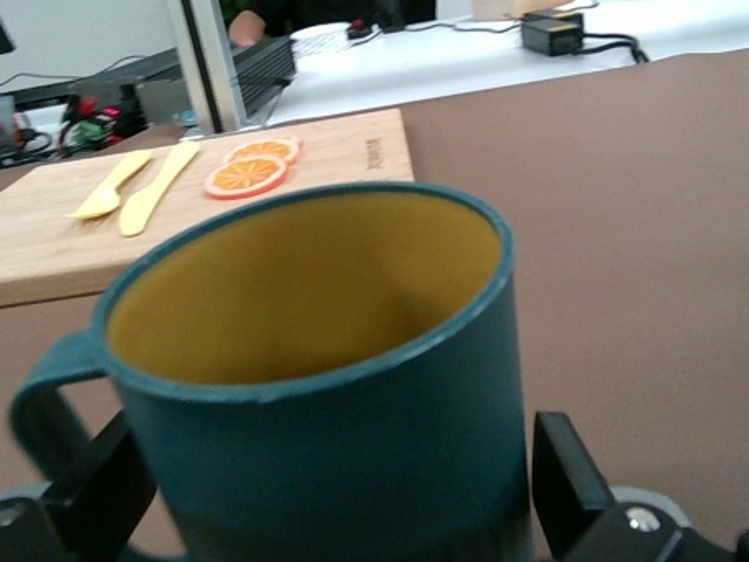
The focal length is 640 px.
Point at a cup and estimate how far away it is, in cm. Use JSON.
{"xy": [306, 354], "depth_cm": 15.5}
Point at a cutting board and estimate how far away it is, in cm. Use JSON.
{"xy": [17, 252], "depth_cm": 38.1}
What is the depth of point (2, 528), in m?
0.10
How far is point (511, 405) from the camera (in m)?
0.11
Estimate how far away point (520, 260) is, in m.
0.31
